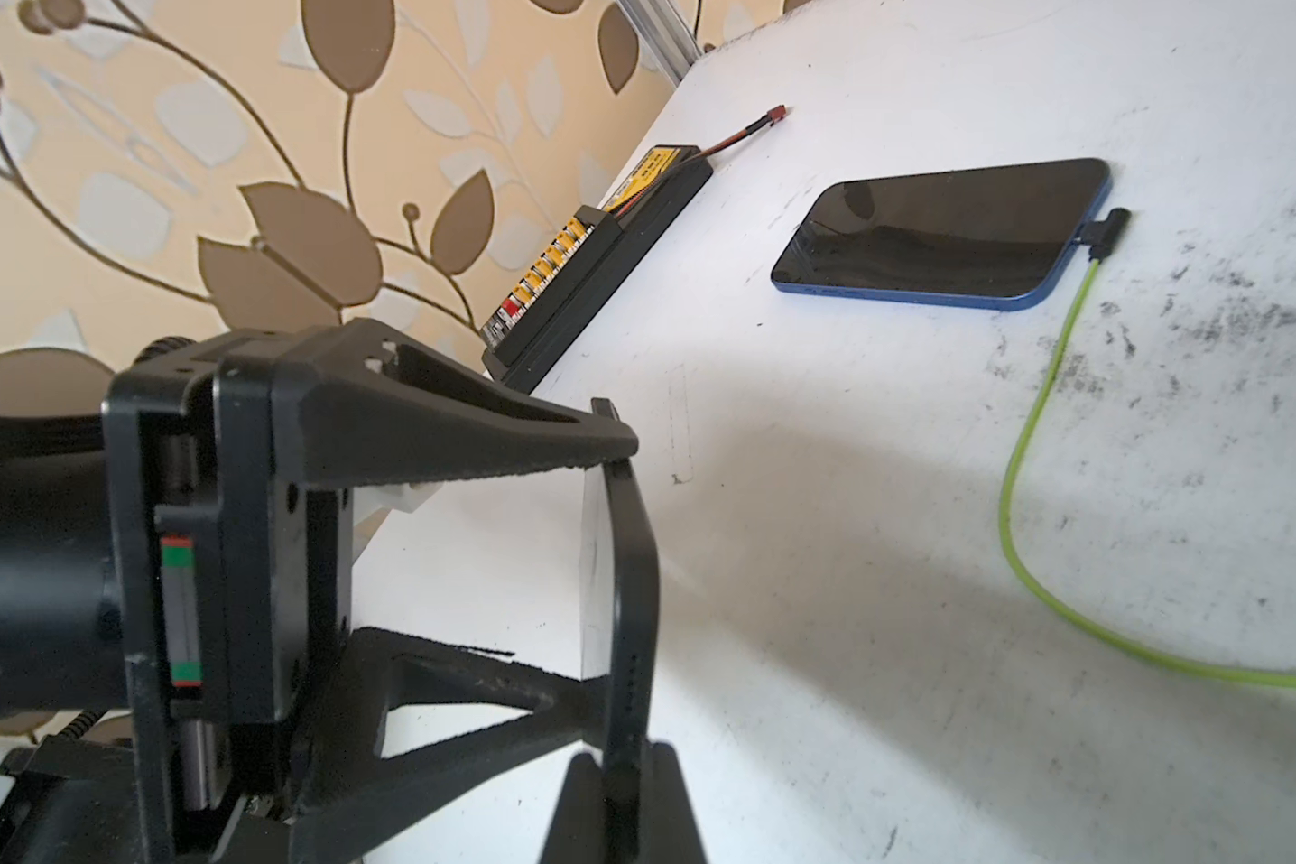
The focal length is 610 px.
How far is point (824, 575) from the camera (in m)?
0.240
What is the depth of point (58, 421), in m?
0.145
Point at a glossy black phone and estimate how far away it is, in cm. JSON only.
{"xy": [963, 236], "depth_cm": 28.0}
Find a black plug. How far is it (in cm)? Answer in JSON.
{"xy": [1101, 232], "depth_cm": 23.6}
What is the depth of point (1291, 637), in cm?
14.8
